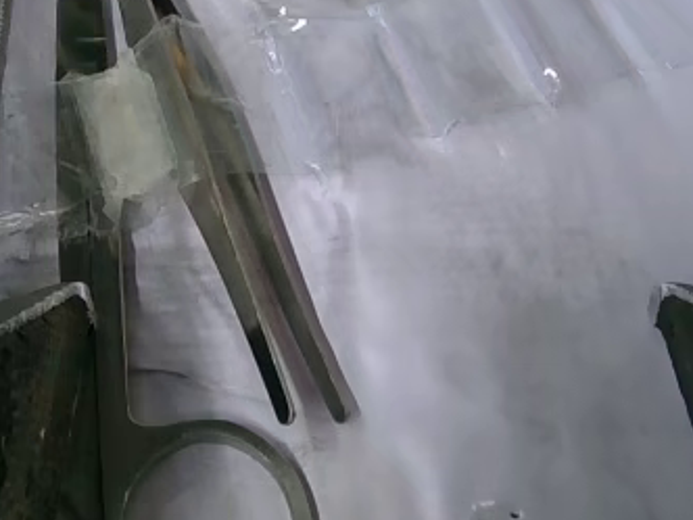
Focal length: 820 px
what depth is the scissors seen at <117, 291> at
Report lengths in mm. The depth is 102mm.
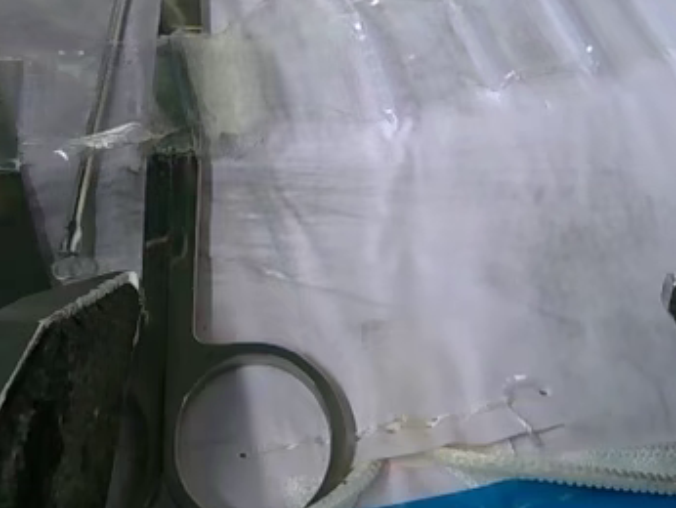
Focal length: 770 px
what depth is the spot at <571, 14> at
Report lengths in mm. The depth is 145mm.
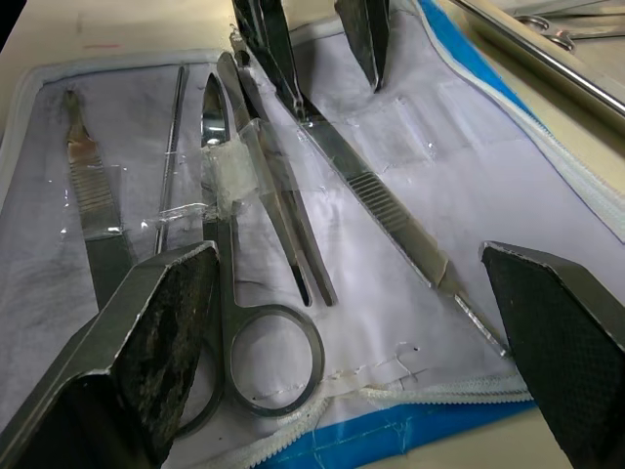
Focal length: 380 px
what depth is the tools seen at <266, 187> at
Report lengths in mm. The depth is 114mm.
